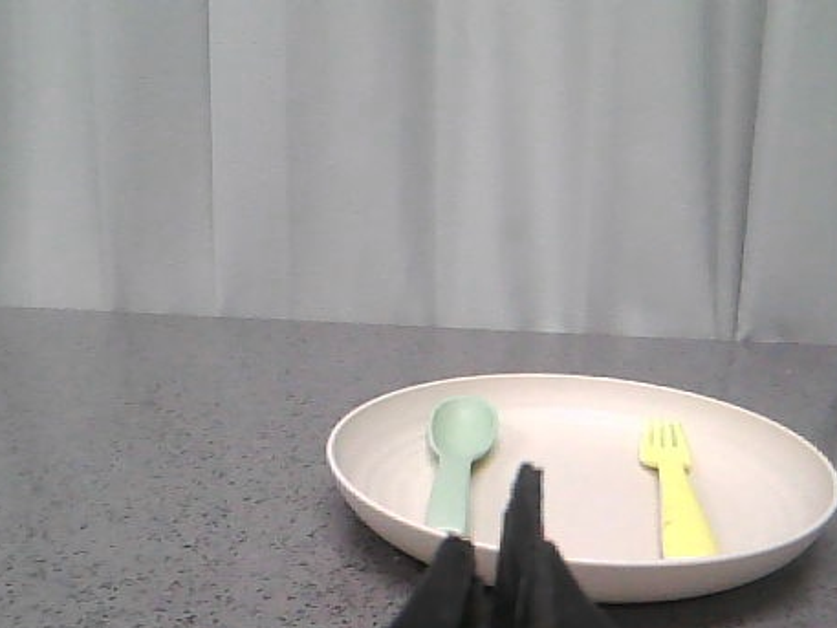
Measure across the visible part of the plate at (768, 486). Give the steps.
Physical size ≈ 20.8 cm
Edge pixels: (330, 439), (822, 528)
Apparent size = √((822 − 330)² + (528 − 439)²) = 500 px
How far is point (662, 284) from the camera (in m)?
0.76
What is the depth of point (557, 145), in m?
0.72
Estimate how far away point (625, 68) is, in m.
0.70
